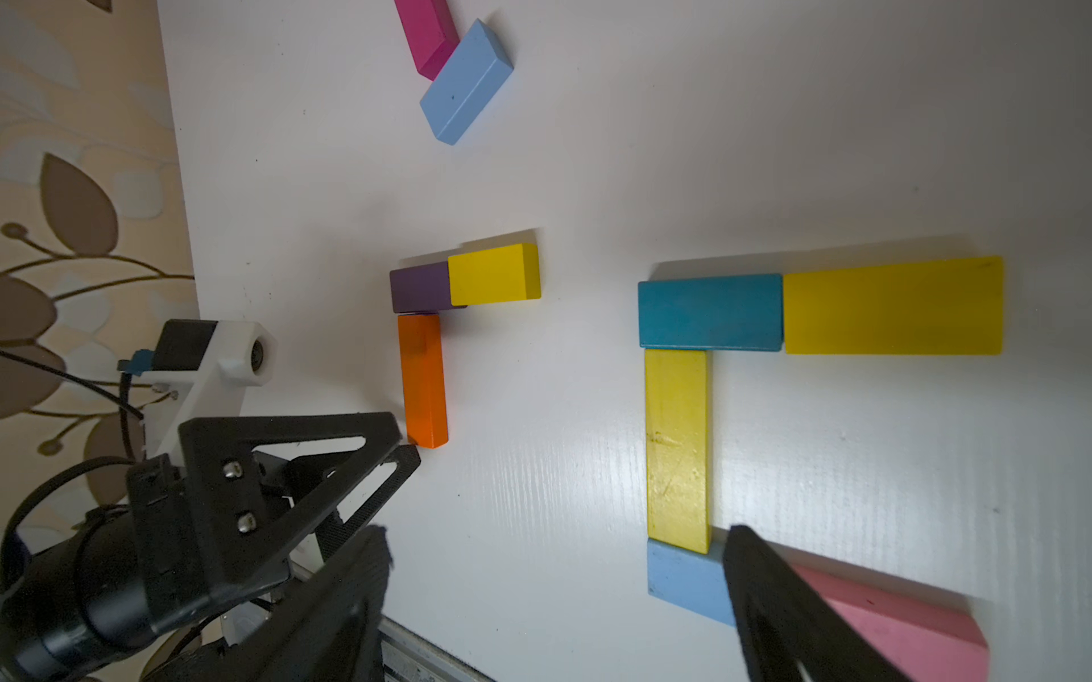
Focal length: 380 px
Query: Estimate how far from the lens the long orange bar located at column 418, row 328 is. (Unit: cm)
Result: about 26.4 cm
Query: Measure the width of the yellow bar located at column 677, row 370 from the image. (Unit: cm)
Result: about 2.8 cm
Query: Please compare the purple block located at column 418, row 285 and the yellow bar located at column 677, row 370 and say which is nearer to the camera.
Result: the yellow bar
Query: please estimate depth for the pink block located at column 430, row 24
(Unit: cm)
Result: about 23.2 cm
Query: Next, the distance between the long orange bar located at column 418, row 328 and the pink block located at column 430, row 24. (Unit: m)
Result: about 0.175 m
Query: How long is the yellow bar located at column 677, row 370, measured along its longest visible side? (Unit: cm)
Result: about 8.8 cm
